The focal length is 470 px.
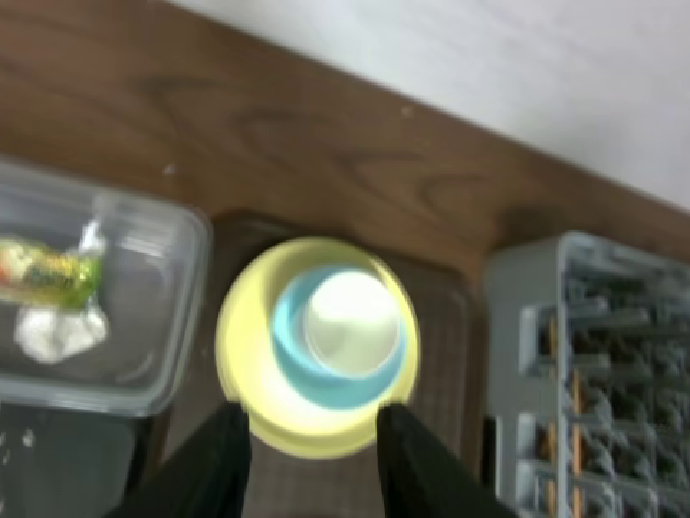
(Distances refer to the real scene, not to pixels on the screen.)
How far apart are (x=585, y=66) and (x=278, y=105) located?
294mm

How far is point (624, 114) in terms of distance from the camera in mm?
507

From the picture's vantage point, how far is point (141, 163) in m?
0.40

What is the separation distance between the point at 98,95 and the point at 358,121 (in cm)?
25.5

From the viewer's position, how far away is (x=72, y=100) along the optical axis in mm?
392

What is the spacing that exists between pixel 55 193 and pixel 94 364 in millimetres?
136

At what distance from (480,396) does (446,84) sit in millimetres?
322

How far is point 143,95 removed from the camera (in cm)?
41.8

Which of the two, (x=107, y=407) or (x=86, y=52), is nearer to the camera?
(x=107, y=407)

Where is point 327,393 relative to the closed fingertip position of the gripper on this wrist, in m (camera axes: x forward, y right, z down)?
(0.279, -0.007, 0.074)

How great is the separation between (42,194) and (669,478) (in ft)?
2.19

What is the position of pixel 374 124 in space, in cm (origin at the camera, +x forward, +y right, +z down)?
(50.9, 3.1, -14.5)

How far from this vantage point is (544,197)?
58.0cm

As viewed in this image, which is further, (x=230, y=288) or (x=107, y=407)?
(x=230, y=288)

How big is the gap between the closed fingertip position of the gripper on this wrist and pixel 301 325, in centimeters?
25.2

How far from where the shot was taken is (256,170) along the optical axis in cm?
44.5

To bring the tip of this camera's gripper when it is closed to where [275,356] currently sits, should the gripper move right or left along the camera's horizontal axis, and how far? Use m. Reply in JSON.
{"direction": "left", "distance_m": 0.047}

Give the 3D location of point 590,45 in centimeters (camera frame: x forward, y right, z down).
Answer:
(42.8, 21.6, -18.9)

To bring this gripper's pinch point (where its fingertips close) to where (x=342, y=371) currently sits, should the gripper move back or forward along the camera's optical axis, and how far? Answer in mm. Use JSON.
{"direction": "forward", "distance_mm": 238}

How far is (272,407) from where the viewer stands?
1.282 feet

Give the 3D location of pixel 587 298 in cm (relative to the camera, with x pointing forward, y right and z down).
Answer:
(55.1, 27.5, 4.5)

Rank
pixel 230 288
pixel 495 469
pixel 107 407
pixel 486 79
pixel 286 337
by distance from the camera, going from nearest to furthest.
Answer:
pixel 107 407, pixel 286 337, pixel 230 288, pixel 495 469, pixel 486 79

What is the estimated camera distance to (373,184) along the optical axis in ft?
1.61

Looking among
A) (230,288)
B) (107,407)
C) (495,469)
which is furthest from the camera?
(495,469)

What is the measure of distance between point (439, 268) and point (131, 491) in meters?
0.35

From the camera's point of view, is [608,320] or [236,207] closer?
[236,207]

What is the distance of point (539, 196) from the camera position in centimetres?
57.8
